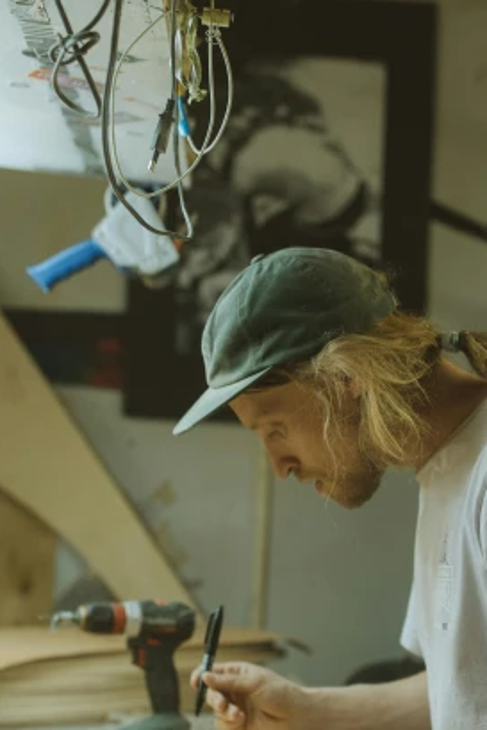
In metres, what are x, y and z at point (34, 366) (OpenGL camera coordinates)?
(-0.56, -0.01, -2.93)

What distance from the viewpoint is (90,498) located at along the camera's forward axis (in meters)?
2.88

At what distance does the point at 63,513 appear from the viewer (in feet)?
9.42

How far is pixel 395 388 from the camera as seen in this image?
137cm

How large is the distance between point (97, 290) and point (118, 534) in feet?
2.26

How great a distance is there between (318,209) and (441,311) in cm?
46

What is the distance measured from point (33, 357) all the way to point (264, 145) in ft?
2.90

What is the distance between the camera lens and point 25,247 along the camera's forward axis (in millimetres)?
3041

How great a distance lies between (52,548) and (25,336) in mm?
593

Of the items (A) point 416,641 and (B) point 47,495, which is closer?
(A) point 416,641

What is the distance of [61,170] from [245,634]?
1.20 meters

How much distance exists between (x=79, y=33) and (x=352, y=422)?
25.8 inches

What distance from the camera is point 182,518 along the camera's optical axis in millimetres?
2962

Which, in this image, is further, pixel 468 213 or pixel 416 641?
pixel 468 213

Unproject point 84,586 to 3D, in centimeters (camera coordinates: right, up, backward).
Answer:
(-43, -60, -289)

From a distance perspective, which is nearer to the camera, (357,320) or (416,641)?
(357,320)

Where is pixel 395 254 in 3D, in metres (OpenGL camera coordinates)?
(0.44, 0.32, -3.06)

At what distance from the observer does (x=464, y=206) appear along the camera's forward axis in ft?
10.1

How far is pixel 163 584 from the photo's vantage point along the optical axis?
285cm

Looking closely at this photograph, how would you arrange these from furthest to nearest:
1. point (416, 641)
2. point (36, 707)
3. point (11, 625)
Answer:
point (11, 625)
point (36, 707)
point (416, 641)

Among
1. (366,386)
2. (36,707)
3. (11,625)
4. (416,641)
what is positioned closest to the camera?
(366,386)

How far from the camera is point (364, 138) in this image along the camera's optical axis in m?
3.09

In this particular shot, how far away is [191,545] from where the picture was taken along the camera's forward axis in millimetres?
2955
